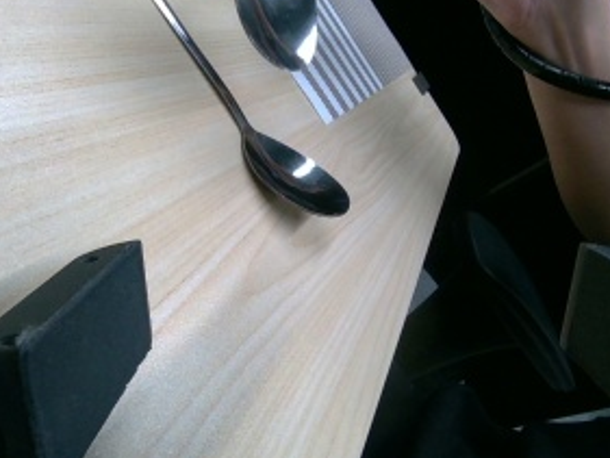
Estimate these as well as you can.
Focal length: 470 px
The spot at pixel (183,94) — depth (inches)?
6.9 in
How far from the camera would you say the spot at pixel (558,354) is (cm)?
46.3 cm
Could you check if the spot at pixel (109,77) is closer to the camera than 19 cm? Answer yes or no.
yes
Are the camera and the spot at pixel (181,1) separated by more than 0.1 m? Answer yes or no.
yes
